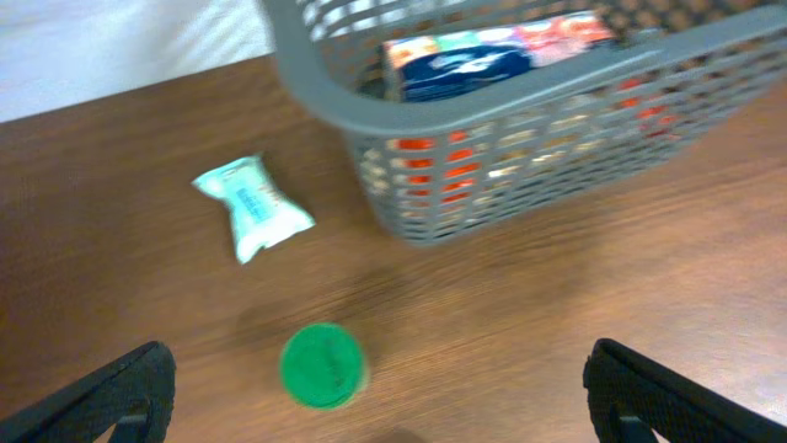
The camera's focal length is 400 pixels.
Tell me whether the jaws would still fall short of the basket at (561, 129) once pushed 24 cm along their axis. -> No
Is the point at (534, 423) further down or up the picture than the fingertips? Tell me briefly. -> The point at (534, 423) is further down in the picture.
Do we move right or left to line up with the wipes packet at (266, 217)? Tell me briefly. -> Left!
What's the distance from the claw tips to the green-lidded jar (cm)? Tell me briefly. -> Close to 24.6 cm.
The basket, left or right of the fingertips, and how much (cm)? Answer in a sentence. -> I'd say 11.1 cm right.
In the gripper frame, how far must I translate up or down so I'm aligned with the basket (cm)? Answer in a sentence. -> Move 1.1 cm up.
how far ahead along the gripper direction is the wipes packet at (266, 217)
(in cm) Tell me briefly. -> Around 33.1 cm to go.
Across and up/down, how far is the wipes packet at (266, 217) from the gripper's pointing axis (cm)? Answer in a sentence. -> Move 14.3 cm left and 11.9 cm down.
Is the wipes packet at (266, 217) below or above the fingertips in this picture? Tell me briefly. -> The wipes packet at (266, 217) appears above the fingertips in the picture.
